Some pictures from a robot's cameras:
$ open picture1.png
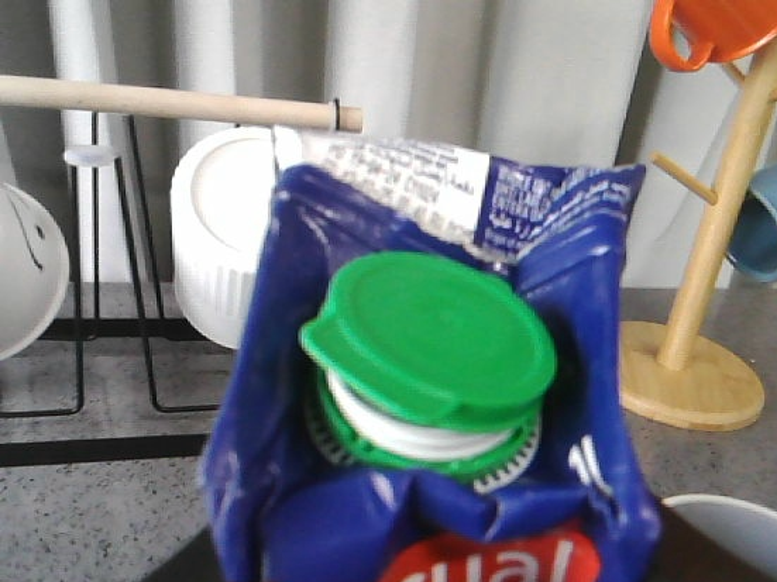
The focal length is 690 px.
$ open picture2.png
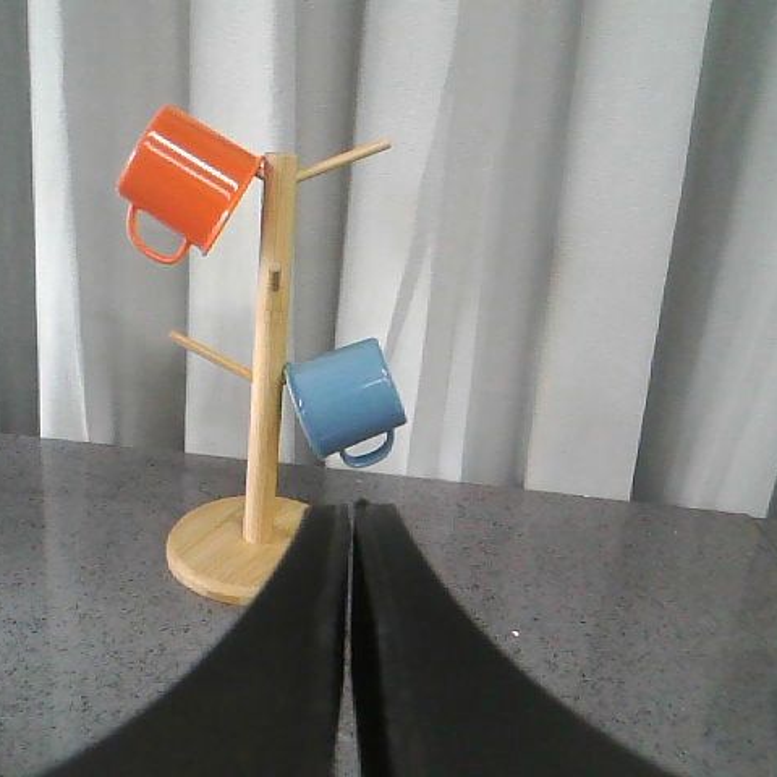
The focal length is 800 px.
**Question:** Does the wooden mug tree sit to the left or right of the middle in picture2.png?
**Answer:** Left.

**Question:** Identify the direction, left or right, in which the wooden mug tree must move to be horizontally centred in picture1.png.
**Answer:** Left.

